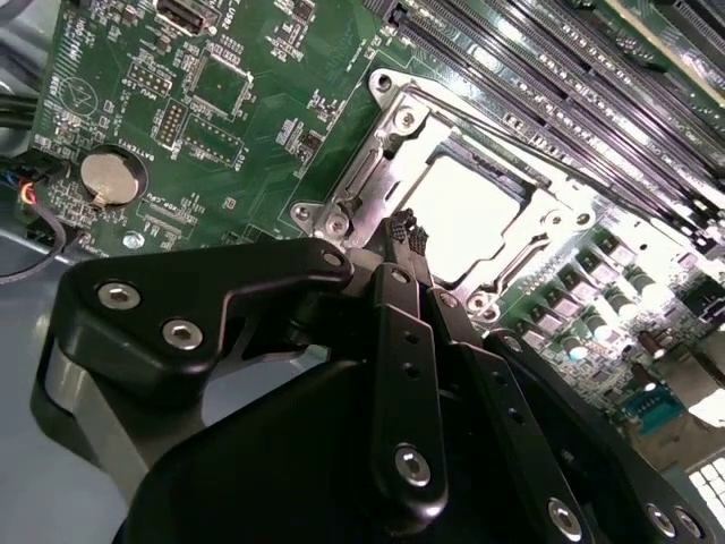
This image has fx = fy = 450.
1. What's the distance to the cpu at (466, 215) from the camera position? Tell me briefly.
About 6.5 in.
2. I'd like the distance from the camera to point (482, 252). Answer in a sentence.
I'd say 6.9 in.
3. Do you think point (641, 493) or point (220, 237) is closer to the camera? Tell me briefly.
Going with point (641, 493).
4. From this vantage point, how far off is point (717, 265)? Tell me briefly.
Depth: 7.4 in.
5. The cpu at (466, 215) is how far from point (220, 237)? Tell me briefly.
Around 3.8 in.
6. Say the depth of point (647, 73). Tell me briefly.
Around 5.7 in.
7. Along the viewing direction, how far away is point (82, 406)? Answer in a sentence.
The depth is 2.9 in.
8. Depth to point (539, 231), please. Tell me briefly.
About 6.9 in from the camera.
